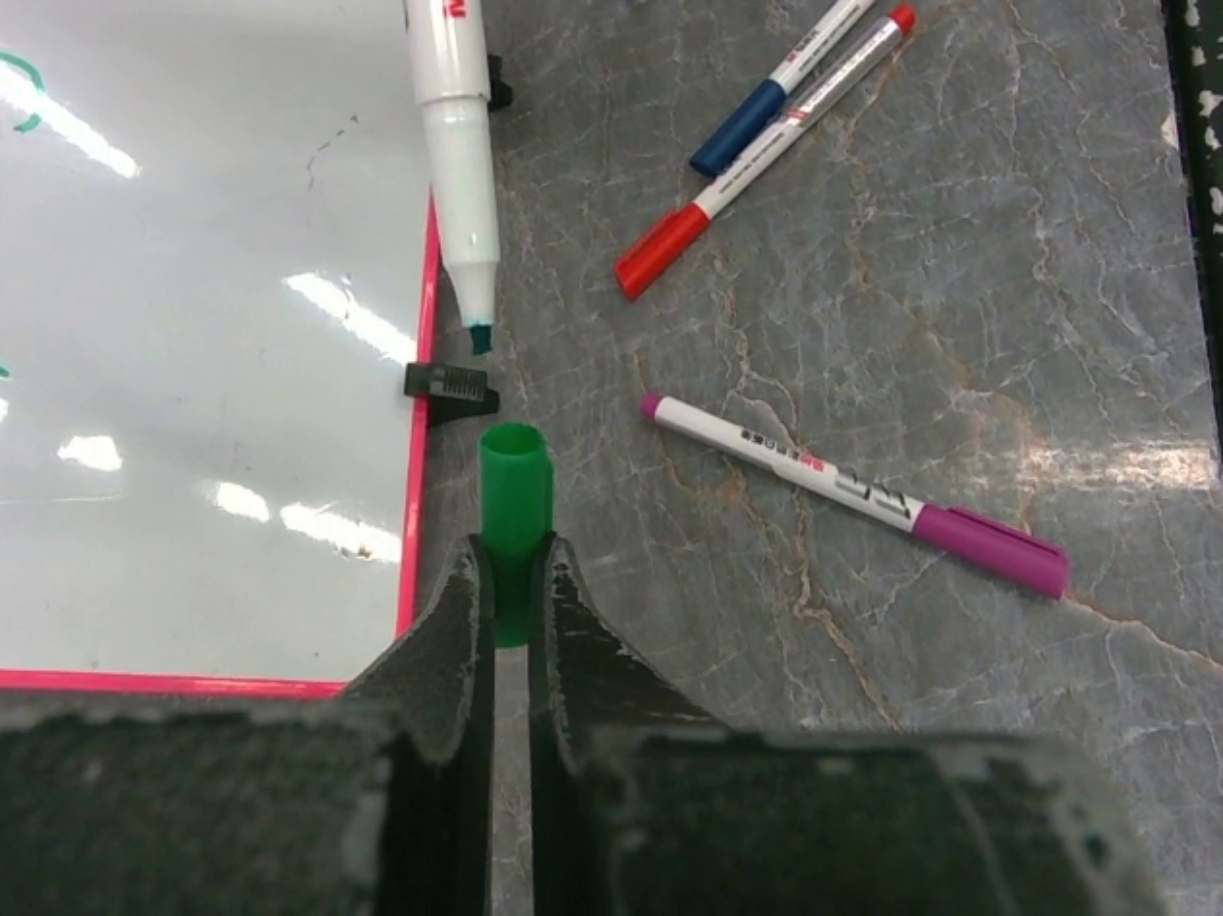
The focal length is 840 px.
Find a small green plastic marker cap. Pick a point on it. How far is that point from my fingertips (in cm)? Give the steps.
Where the fingertips would meet: at (518, 559), depth ~ 14.9 cm
Small green plastic marker cap: at (518, 476), depth ~ 13.2 cm
Forward = object depth - fingertip depth = 13.2 - 14.9 = -1.7 cm
Right of the fingertips ~ 0.0 cm
Down from the fingertips ~ -1.5 cm
Distance = sqrt(forward**2 + right**2 + down**2) = sqrt((-1.7)**2 + 0.0**2 + (-1.5)**2) = 2.3 cm
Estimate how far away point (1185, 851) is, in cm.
20.9
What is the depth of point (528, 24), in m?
0.391
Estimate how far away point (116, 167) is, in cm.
31.5
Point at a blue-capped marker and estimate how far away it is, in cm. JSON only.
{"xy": [769, 95], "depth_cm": 31.1}
